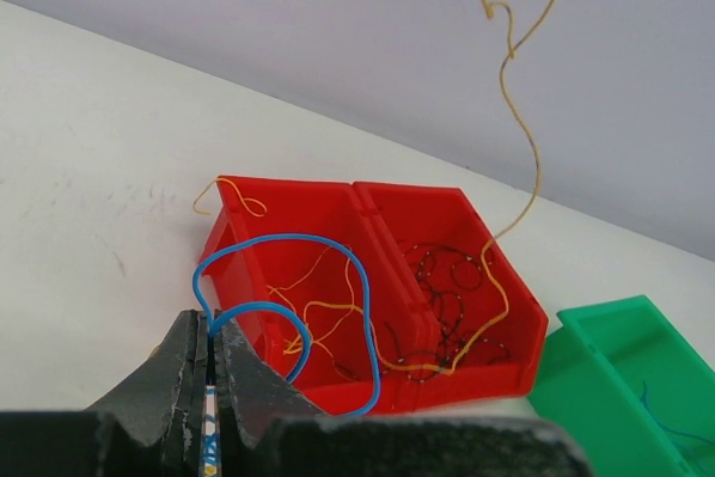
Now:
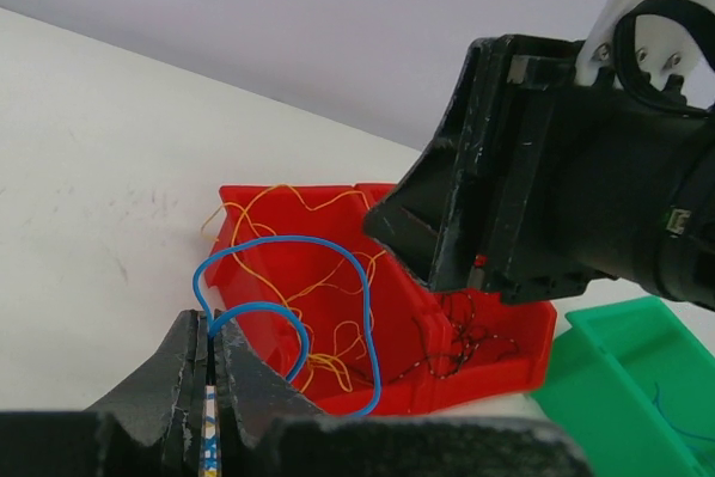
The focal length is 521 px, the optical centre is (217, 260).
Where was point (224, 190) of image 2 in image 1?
[221, 184]
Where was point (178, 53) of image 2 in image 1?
[177, 47]
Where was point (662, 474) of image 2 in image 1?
[648, 470]
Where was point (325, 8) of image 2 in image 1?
[324, 5]
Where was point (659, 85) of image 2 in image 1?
moved
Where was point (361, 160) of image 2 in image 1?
[358, 158]
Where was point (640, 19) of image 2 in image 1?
moved
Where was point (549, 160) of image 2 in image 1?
moved
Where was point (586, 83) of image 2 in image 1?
moved
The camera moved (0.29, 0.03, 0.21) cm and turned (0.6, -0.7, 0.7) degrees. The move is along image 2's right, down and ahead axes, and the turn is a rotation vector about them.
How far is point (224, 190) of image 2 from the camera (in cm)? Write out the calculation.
In image 1: (221, 184)
Lens distortion: small
Corrected for the turn = (221, 184) rotated by (-0.6, 0.7, -0.7) degrees = (226, 189)
Parallax in x = 226 - 224 = 2 px, too small to triangulate
Depth by eye: about 38.0 cm
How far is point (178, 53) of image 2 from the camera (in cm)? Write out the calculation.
In image 1: (177, 47)
Lens distortion: small
Corrected for the turn = (177, 47) rotated by (-0.6, 0.7, -0.7) degrees = (181, 54)
Parallax in x = 181 - 178 = 3 px, too small to triangulate
Depth by eye: about 62.1 cm
